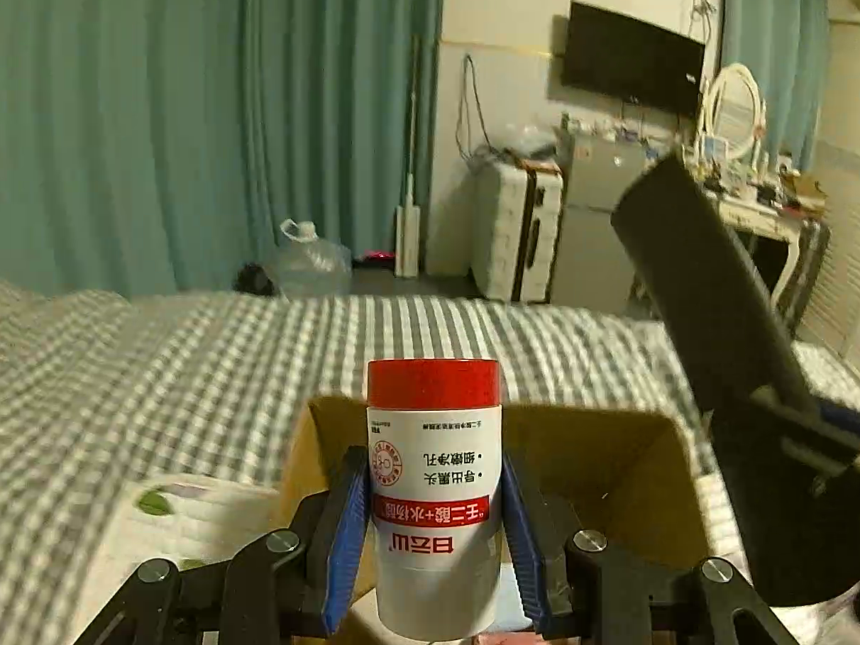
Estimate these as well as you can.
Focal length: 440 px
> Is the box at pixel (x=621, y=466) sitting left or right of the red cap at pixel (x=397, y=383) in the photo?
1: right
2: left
1
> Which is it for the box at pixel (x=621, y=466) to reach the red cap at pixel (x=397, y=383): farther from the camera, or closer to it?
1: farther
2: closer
2
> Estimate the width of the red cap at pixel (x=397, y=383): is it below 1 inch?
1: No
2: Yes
2
